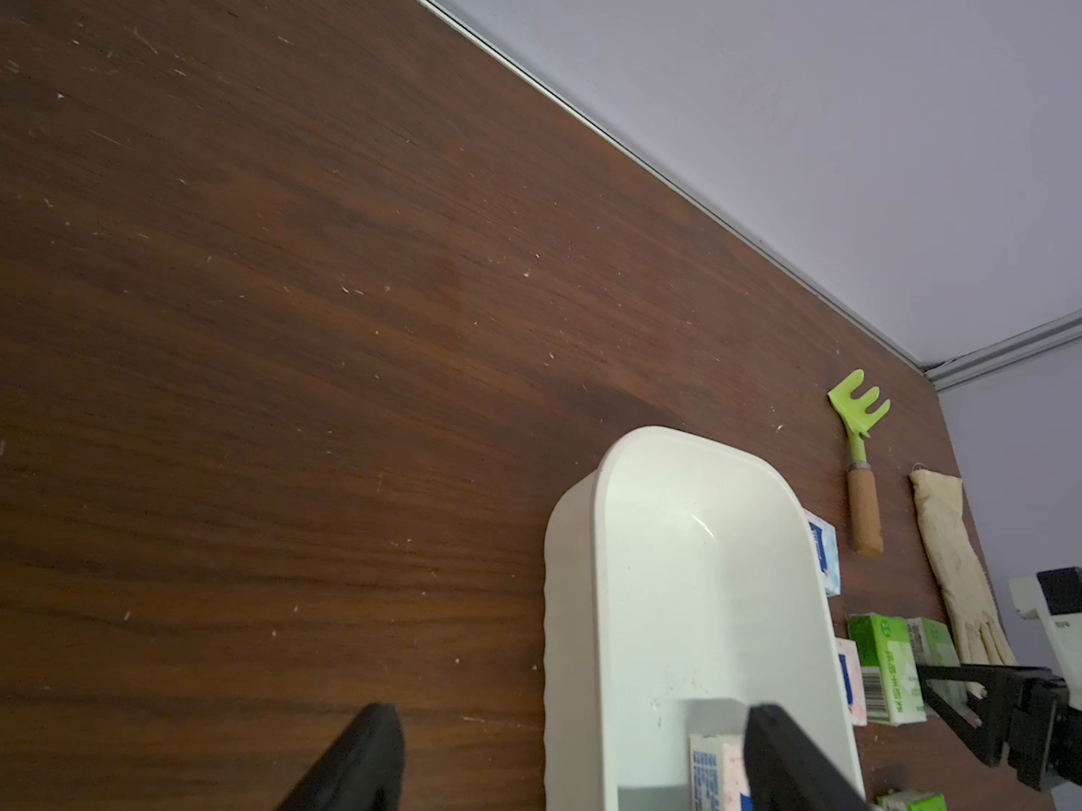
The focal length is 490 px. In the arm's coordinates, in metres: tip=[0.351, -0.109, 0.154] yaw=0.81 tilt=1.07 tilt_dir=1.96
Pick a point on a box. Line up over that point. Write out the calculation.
Box: at (877, 633)
Going straight down, the gripper lands at: (380, 699)
Gap right in the image: about 0.357 m
Gap up in the image: about 0.037 m
Image right, in the arm's axes = (cos(yaw), sin(yaw)) = (cos(0.81), sin(0.81)) = (0.689, 0.724)
Image up, in the arm's axes = (-sin(yaw), cos(yaw)) = (-0.724, 0.689)
Move = gap right * image right + gap up * image up = 0.357 * (0.689, 0.724) + 0.037 * (-0.724, 0.689) = (0.219, 0.284) m
Target = tip + move = (0.351, -0.109) + (0.219, 0.284) = (0.570, 0.175) m
Distance to move = sqrt(0.219^2 + 0.284^2) = 0.359 m
Lined up before the move (within 0.02 m)? 0.359 >= 0.02, so no
